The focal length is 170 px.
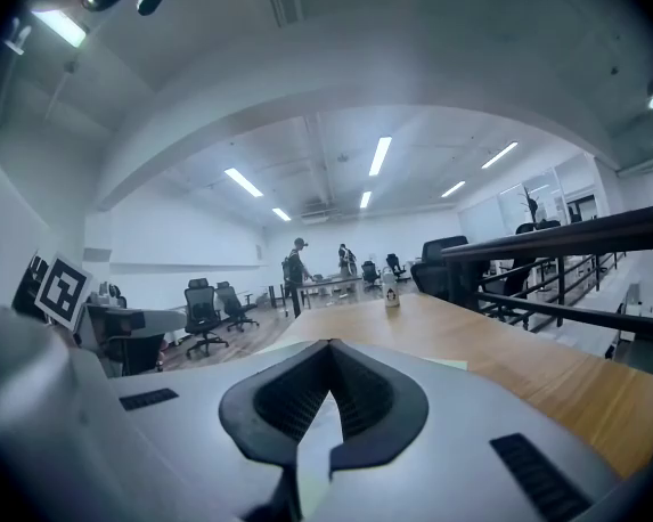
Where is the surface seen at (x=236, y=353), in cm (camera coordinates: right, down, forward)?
(-126.6, 131.0, 211.8)

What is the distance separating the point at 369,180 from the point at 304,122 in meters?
2.614

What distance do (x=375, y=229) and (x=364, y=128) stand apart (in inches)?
124.49

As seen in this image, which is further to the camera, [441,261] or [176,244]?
[176,244]

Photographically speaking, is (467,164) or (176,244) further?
(467,164)

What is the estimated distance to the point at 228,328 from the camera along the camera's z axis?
10.517 ft

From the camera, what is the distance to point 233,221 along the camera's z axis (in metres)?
4.374

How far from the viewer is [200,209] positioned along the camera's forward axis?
327.1 cm

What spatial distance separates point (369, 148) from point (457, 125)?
6.581 feet

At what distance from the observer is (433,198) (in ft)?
16.950

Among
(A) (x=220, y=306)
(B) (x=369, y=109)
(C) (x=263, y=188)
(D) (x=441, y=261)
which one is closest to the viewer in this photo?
(D) (x=441, y=261)

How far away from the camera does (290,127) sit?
235.6 centimetres

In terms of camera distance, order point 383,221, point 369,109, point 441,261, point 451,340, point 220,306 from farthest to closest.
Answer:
point 383,221 → point 220,306 → point 369,109 → point 441,261 → point 451,340

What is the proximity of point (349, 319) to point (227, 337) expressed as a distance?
296.1 cm

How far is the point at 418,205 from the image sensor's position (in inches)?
206.74

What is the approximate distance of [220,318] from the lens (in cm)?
256.8

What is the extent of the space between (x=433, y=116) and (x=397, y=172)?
1857 mm

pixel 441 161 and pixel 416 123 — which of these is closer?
pixel 416 123

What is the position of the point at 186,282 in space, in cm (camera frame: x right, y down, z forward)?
(-274.7, 43.4, 284.9)

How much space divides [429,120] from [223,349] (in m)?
5.373

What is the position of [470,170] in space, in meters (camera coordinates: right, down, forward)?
(4.300, -2.696, 3.818)

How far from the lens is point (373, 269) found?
515.8 centimetres

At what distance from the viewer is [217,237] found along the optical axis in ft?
12.363
